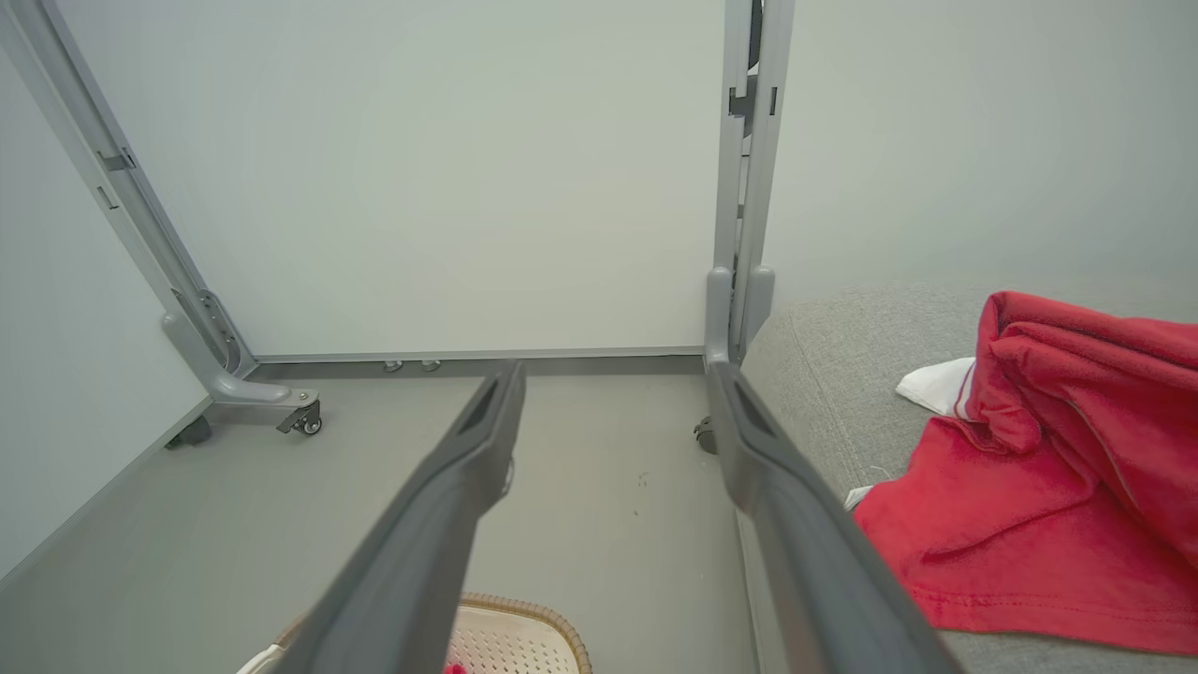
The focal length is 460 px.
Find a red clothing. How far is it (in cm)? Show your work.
Position in the image: (1033, 522)
Edges: (1021, 630), (1056, 302)
Size in the image = sqrt((1056 - 1021)^2 + (630 - 302)^2) = 330 px
Actual size: about 15.6 cm
Depth = focal length * actual size / size in the image = 460 * 15.6 / 330 = 21.7 cm
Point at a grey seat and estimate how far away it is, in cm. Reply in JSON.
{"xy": [838, 347], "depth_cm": 38.7}
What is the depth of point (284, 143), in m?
0.706
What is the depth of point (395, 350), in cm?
91.4
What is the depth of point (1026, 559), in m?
0.207
